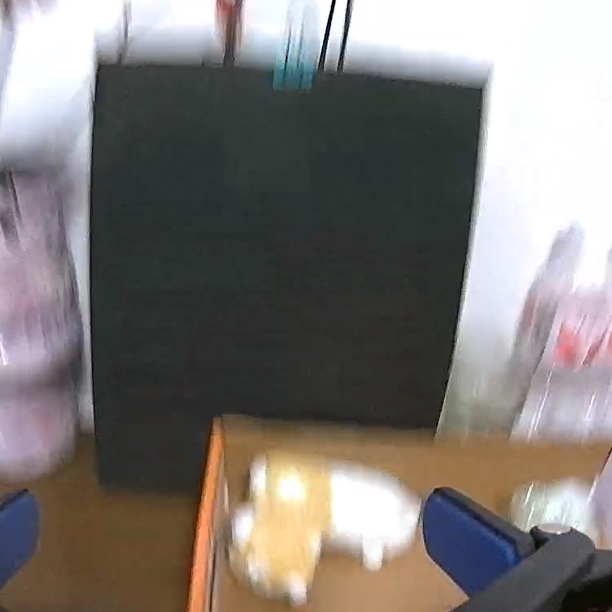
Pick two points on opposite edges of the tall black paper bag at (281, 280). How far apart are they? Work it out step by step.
Physical size ≈ 24.7 cm
Edge pixels: (91, 273), (462, 288)
Size in the image = sqrt((462 - 91)^2 + (288 - 273)^2) = 371 px
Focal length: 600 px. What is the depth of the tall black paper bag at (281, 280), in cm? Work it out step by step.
Depth = focal length * physical size / size in the image = 600 * 24.7 / 371 = 39.9 cm
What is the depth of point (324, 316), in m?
0.40
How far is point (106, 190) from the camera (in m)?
0.37
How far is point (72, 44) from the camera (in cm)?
42.2
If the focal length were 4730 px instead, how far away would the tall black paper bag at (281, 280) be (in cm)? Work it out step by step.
Depth = focal length * physical size / size in the image = 4730 * 24.7 / 371 = 314.9 cm
